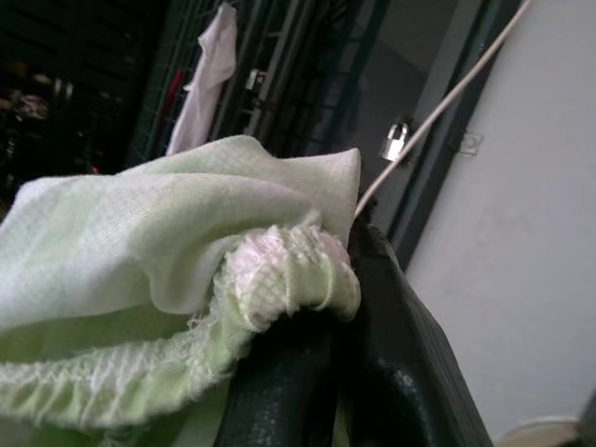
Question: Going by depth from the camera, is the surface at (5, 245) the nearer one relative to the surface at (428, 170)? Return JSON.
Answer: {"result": true}

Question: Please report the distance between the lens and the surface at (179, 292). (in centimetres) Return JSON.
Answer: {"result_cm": 6.5}

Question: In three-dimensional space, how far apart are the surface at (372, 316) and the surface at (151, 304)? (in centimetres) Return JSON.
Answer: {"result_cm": 4.0}

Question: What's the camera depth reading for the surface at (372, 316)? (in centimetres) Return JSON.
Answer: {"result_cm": 6.1}

